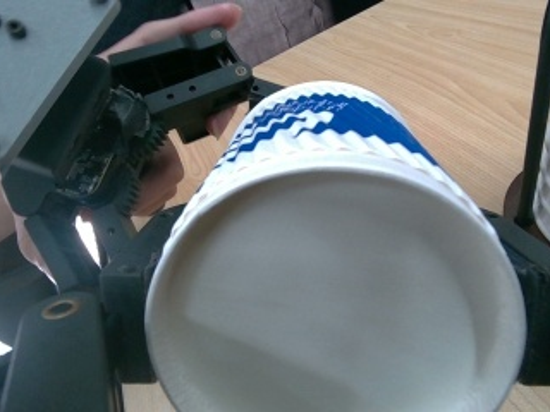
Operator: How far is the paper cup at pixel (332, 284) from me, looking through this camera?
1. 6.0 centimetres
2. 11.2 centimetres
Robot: 1
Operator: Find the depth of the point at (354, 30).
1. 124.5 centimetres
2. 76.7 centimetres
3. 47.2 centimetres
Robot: 3
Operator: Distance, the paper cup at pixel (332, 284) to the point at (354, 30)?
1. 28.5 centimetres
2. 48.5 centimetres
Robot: 2
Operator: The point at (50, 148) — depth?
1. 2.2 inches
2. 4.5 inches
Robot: 2
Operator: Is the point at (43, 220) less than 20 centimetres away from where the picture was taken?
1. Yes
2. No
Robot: 1
